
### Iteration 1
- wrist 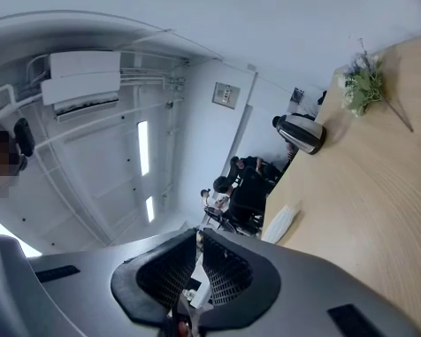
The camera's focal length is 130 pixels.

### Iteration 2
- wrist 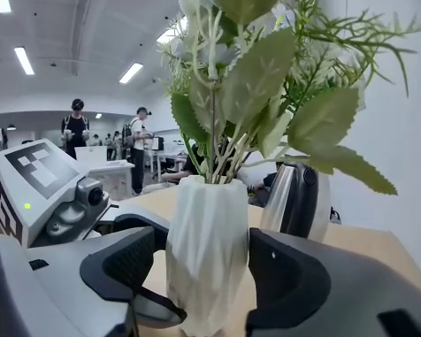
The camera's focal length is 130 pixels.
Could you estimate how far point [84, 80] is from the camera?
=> It's roughly 2.62m from the lens.
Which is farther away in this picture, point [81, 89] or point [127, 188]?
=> It's point [81, 89].
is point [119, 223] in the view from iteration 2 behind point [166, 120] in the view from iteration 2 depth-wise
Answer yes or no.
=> No
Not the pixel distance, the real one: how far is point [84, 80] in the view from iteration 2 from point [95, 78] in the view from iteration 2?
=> My estimate is 0.35m.
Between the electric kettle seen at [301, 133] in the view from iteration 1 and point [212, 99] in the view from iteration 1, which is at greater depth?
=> Farther: point [212, 99] in the view from iteration 1
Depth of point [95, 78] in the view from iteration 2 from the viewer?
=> About 2.81m from the camera.
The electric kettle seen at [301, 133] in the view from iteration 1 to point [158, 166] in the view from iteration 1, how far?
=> Around 3.67m, point to point.
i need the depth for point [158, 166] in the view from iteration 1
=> It's 3.67m away.
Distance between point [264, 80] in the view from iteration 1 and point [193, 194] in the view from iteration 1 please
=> Straight line: 3.76m.
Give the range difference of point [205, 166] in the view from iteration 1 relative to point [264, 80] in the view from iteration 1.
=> Something like 1.52m.
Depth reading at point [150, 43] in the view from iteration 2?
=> 2.08m, roughly.
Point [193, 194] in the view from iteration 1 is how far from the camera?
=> Somewhere near 4.46m.
